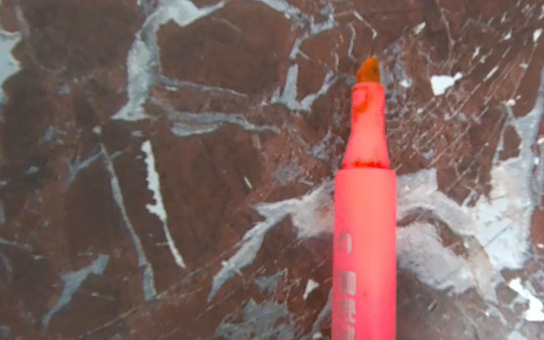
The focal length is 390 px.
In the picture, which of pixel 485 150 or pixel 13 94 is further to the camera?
pixel 13 94

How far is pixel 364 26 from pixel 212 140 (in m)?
0.05

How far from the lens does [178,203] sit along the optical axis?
106 mm

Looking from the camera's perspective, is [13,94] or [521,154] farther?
[13,94]

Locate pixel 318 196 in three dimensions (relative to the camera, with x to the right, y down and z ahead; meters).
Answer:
(0.013, 0.007, 0.100)

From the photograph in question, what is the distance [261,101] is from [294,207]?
2.7 centimetres

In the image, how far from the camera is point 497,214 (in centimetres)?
9.1

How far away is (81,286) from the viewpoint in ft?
0.36

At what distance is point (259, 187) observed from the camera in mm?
103

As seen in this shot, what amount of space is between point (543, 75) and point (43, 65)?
132mm

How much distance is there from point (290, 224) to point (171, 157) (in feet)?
0.12

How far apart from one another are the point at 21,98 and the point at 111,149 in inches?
1.04

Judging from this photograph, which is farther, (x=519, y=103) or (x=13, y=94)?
(x=13, y=94)

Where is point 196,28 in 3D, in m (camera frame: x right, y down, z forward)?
(-0.018, -0.035, 0.110)

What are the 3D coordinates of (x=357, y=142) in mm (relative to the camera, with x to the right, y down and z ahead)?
(20, -6, 85)

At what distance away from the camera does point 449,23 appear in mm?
98

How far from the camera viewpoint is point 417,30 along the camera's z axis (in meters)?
0.10

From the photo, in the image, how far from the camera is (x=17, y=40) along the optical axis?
0.386 feet

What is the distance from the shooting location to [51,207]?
4.41 inches

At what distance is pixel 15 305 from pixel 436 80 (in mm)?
121

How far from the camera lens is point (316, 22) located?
0.342 ft
